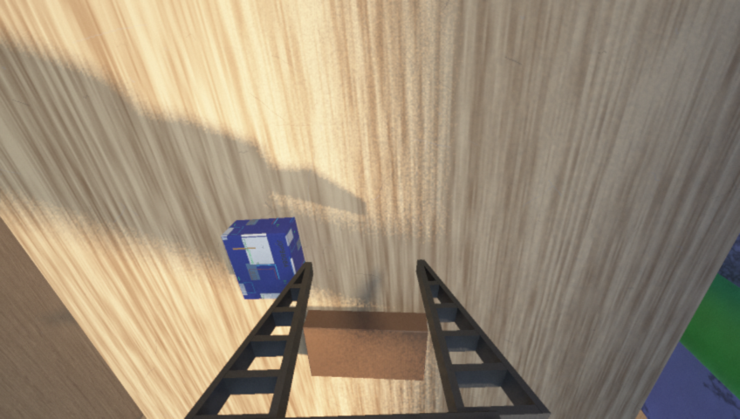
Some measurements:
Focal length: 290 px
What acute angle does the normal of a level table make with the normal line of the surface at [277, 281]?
roughly 0 deg

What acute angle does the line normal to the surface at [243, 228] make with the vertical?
roughly 90 deg

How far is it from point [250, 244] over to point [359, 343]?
roughly 4.8 inches

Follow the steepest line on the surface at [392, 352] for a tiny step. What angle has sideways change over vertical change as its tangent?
roughly 90 deg

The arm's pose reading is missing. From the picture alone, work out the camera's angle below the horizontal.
roughly 63 deg

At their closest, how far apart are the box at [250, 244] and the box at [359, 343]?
roughly 1.4 inches

